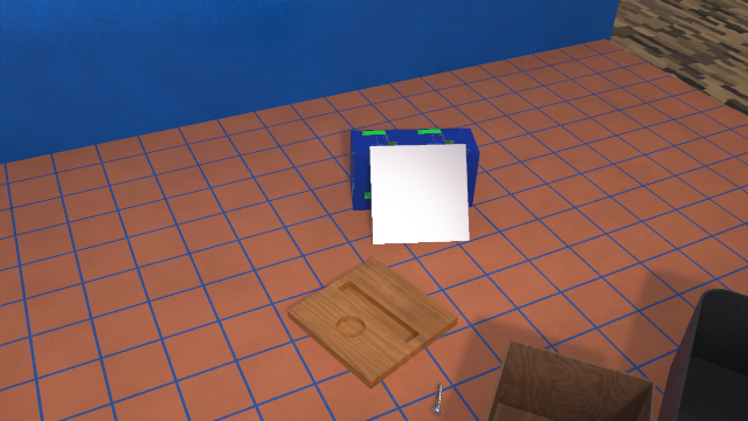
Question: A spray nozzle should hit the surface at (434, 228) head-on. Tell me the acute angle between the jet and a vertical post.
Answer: ~51 deg

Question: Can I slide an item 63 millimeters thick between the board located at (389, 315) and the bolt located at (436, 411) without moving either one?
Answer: nope

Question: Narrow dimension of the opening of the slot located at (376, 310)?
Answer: ~16 millimeters

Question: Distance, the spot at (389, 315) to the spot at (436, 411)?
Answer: ~111 millimeters

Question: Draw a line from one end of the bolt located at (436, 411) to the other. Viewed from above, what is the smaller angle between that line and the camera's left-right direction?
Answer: ~80 deg

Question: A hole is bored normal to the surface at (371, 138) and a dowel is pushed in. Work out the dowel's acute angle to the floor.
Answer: ~90 deg

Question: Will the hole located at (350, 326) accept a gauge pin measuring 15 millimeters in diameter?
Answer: yep

